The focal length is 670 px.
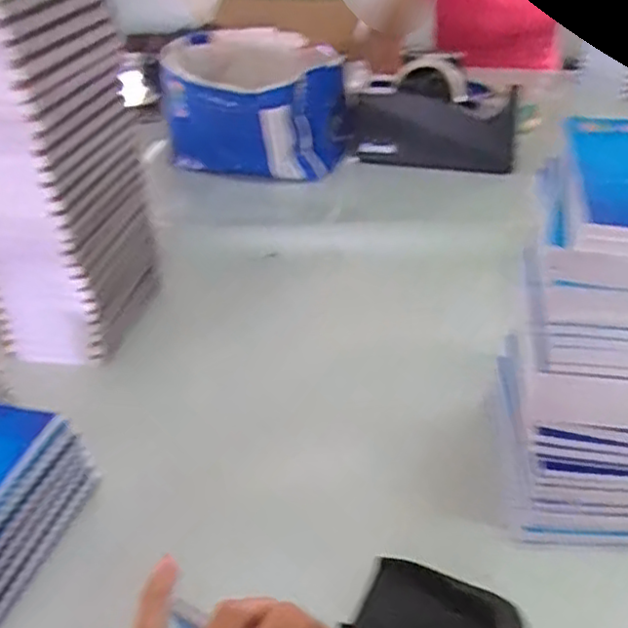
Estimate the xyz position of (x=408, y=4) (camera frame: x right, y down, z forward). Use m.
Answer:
(0.156, -0.512, 1.102)

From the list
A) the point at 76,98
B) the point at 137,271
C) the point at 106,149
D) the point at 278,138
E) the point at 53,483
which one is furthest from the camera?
the point at 278,138

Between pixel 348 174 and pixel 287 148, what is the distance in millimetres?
79

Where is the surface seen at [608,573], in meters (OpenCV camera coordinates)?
(0.169, 0.149, 0.383)

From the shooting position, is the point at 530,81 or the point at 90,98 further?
the point at 530,81

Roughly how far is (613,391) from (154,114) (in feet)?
2.617

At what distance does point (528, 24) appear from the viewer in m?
1.117

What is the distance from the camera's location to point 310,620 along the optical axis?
0.903 feet

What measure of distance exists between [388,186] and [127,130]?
32.8 cm

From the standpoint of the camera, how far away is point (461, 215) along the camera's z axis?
710mm

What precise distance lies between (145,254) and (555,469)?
0.385 meters

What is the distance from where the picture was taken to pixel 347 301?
24.07 inches

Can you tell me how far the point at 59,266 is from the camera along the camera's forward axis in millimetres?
488

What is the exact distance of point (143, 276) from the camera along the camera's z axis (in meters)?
0.598

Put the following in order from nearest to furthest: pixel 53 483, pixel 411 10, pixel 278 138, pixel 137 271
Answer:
pixel 53 483 → pixel 137 271 → pixel 278 138 → pixel 411 10

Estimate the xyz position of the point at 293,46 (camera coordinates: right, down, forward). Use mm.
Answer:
(-27, -349, 869)

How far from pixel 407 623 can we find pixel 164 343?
12.20 inches

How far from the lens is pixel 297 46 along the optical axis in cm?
86.8

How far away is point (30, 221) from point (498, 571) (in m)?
0.386

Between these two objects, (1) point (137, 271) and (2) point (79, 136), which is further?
(1) point (137, 271)

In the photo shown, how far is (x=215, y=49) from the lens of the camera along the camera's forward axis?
2.749 feet

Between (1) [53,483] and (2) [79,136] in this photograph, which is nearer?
(1) [53,483]

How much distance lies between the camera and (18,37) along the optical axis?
0.399 m
